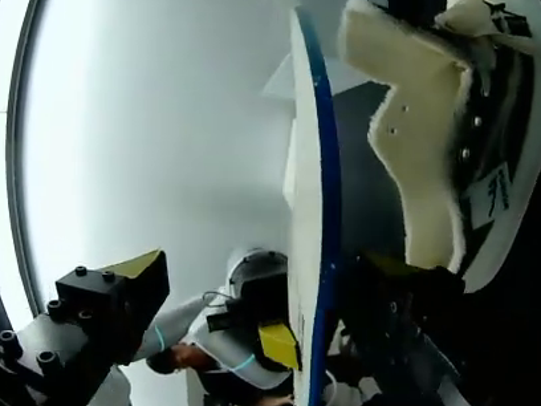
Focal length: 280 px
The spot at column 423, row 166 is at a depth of 187mm.
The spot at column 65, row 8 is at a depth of 1140mm.
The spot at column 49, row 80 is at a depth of 1268mm.
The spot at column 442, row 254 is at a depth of 200mm.
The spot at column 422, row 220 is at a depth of 202mm.
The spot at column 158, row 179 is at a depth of 1534mm.
